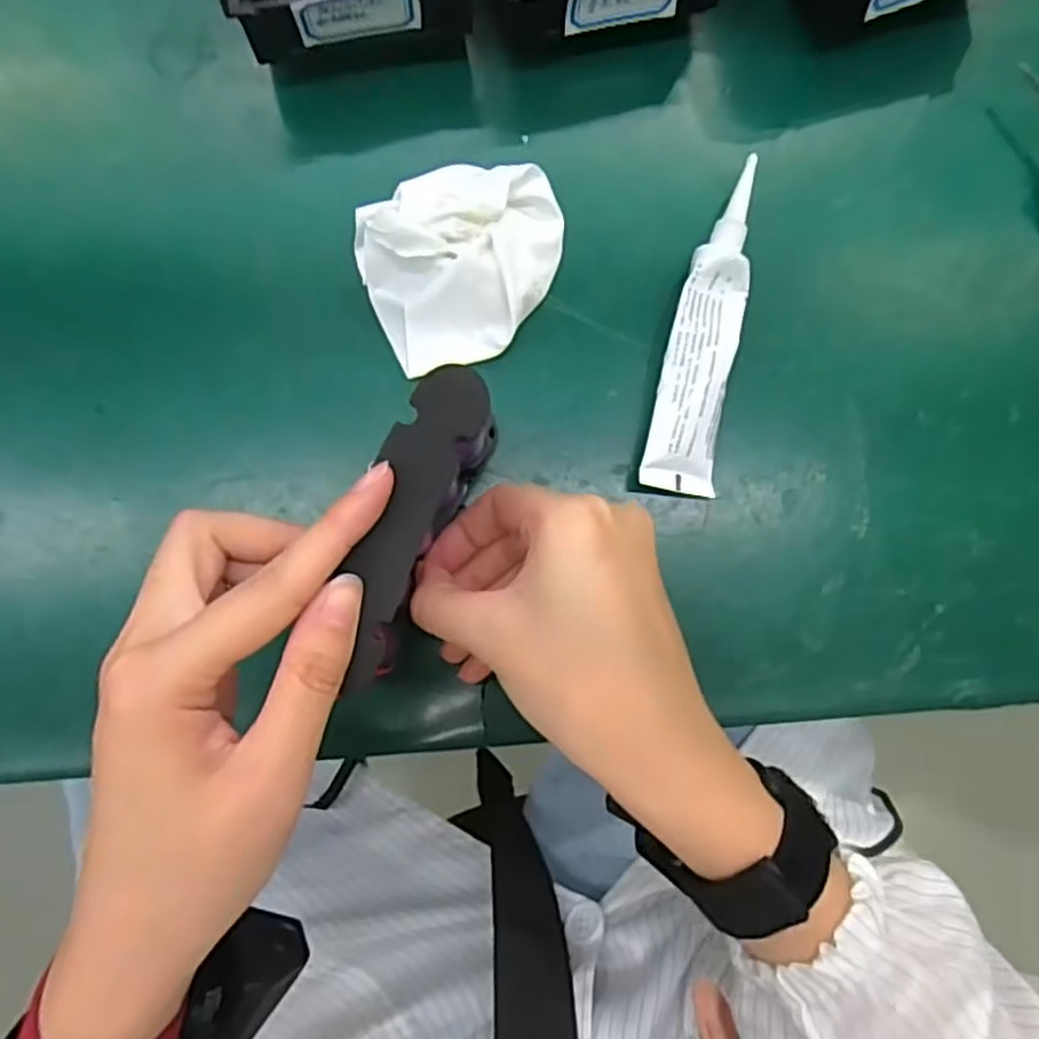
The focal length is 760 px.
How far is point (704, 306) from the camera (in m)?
0.330
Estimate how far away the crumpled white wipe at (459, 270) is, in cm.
33.2
